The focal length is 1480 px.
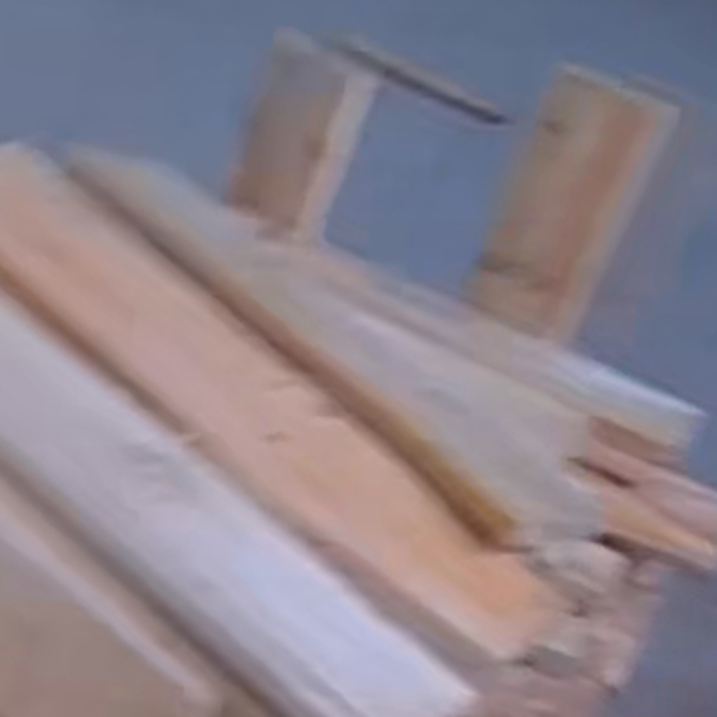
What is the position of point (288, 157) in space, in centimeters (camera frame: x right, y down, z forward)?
(-5.4, -15.1, 115.1)

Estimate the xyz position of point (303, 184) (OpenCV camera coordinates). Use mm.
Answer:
(-43, -133, 1164)

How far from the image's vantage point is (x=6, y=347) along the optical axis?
83.2cm

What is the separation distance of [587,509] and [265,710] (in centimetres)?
30.0

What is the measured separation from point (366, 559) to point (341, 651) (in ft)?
0.356

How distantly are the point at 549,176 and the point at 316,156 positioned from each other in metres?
0.176

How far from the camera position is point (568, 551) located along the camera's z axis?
92.4 centimetres

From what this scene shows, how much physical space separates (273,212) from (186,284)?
20.3cm

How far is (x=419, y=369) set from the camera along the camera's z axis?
3.230ft

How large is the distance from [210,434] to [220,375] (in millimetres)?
70

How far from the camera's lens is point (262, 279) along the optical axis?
1.027 metres

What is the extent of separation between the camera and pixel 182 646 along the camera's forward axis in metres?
0.720

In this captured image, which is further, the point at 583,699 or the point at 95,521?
the point at 583,699

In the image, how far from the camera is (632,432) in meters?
1.065

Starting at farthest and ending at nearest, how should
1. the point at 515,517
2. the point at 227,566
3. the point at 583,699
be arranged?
the point at 583,699 → the point at 515,517 → the point at 227,566

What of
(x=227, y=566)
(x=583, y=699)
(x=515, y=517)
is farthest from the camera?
(x=583, y=699)

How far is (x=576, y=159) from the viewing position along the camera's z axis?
111.2 cm

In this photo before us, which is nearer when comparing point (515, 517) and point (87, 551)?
point (87, 551)

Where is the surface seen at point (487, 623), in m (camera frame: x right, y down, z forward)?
(0.072, 0.147, 0.821)

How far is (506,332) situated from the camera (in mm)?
1109

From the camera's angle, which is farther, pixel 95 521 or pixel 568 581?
pixel 568 581

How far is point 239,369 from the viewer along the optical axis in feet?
3.050

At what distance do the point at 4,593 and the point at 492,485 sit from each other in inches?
11.53
